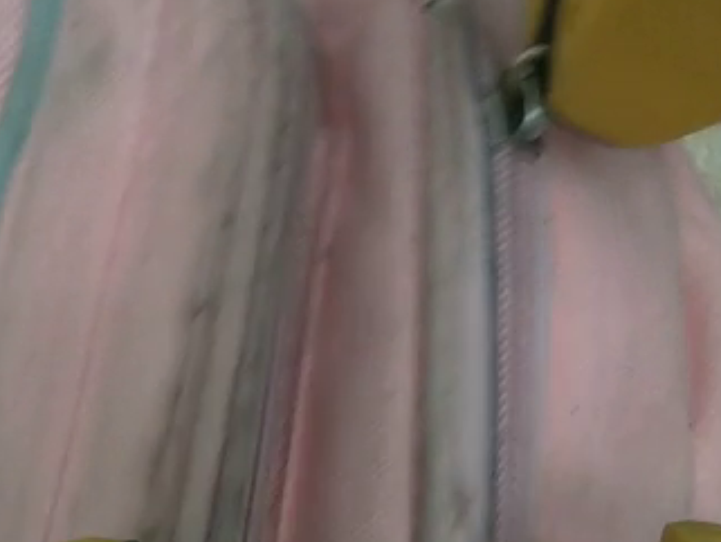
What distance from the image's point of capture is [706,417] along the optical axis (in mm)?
129

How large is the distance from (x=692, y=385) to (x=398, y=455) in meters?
0.05

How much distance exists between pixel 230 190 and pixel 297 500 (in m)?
0.04

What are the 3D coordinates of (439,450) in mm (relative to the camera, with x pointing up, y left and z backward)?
(-22, -10, -107)

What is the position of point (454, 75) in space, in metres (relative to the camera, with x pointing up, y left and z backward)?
(0.028, -0.014, -0.124)

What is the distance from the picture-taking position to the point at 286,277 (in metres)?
0.12

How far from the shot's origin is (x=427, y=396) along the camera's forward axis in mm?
109

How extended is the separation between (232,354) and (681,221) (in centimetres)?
7.3

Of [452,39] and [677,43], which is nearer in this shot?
[677,43]

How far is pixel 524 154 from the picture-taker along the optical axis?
123 mm

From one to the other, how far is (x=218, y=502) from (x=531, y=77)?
0.226 feet

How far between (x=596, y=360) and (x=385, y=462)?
3.4cm

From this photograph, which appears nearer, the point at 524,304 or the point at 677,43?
the point at 677,43

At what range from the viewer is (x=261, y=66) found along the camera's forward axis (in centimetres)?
12.8

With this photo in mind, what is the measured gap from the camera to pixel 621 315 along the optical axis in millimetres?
123

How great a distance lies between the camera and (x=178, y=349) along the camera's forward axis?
0.376 ft

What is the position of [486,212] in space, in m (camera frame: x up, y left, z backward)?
(0.008, -0.017, -0.118)

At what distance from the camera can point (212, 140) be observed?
125 millimetres

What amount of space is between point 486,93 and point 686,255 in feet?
0.14

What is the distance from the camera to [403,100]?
0.408ft
